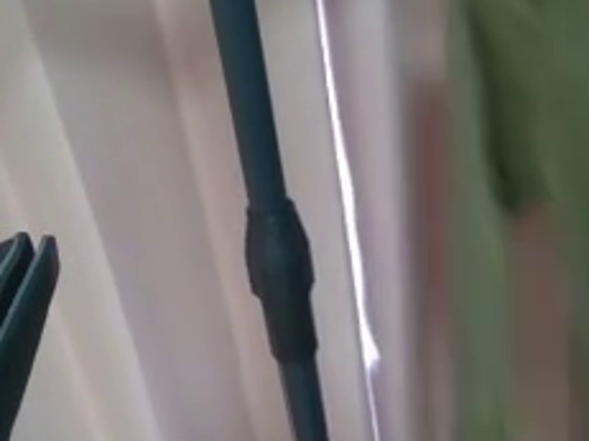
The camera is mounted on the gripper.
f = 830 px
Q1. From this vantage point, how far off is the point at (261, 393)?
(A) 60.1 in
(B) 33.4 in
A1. (B)

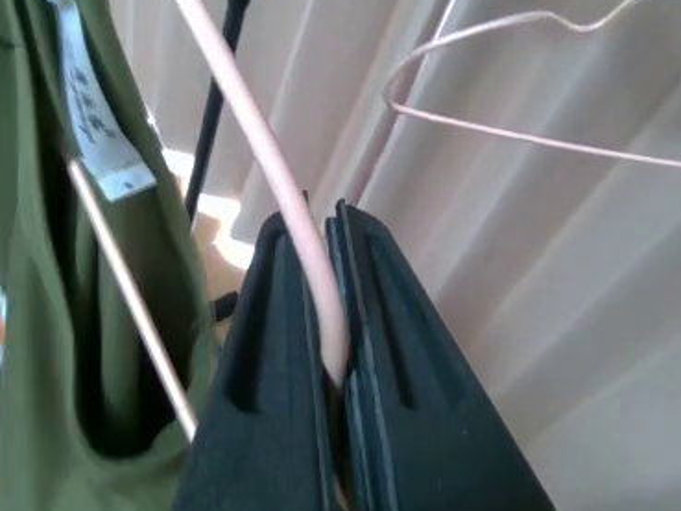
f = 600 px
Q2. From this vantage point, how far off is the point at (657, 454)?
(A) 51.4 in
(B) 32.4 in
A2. (B)

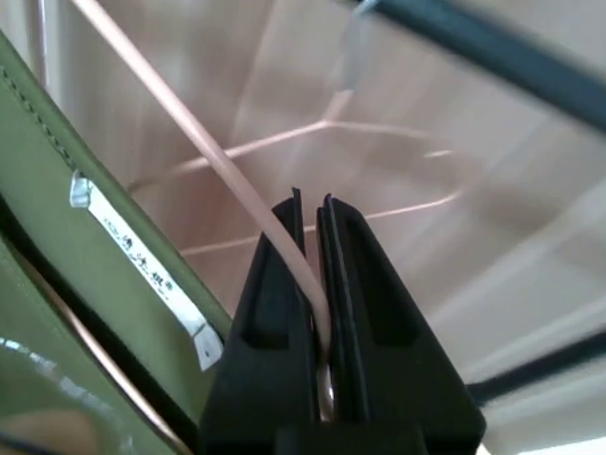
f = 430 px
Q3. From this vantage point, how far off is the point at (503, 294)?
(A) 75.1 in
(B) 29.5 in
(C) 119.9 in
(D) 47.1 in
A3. (B)

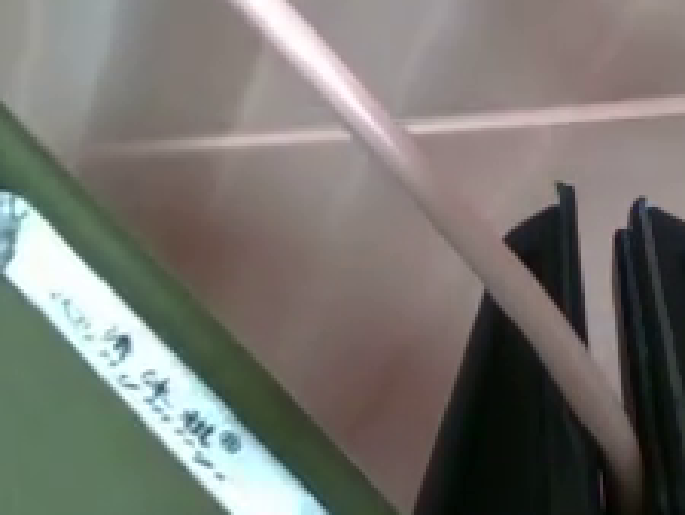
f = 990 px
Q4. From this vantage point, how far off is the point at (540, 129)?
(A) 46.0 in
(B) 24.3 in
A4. (B)

